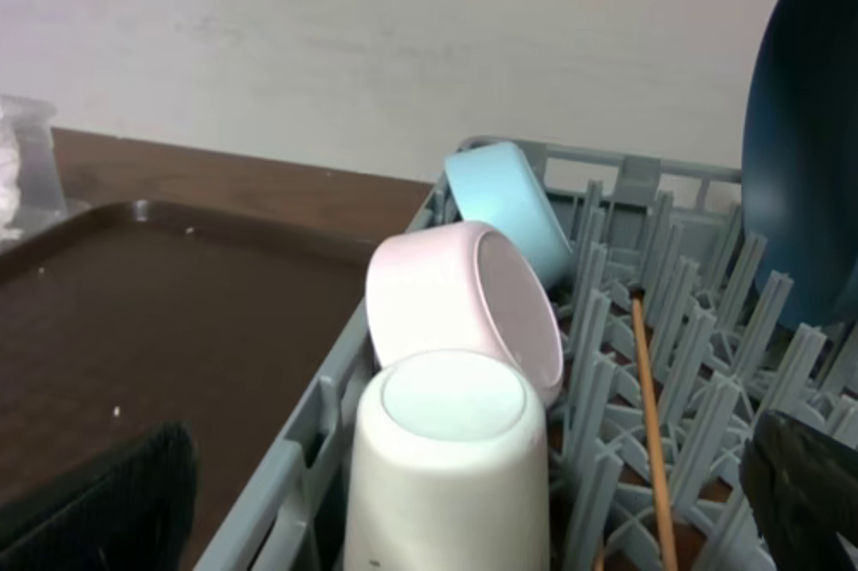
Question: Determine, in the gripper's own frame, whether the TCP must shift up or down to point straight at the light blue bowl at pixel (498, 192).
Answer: down

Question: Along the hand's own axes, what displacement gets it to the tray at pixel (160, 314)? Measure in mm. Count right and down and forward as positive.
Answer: -214, 126, 266

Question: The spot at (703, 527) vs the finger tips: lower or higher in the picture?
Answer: lower

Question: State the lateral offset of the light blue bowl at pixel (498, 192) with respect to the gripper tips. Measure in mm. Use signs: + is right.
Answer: 21

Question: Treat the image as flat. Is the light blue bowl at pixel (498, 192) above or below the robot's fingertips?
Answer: above

